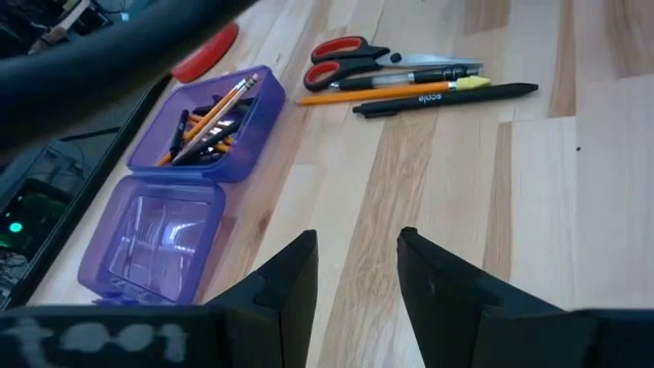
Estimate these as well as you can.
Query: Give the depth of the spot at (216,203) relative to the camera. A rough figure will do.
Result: Approximately 12 inches.
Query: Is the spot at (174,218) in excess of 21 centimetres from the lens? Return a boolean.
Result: true
